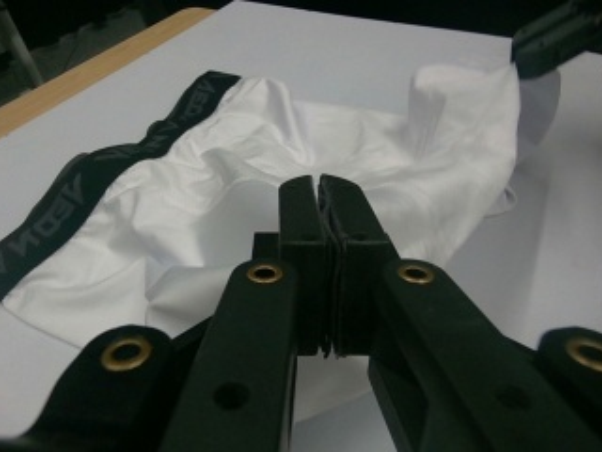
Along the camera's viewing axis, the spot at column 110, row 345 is 2.4 inches out.
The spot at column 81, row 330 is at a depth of 9.3 inches.
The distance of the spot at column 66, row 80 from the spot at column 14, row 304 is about 14.2 inches.
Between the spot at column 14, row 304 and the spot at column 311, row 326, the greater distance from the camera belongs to the spot at column 14, row 304.
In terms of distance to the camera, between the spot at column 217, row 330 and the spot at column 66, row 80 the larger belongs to the spot at column 66, row 80.
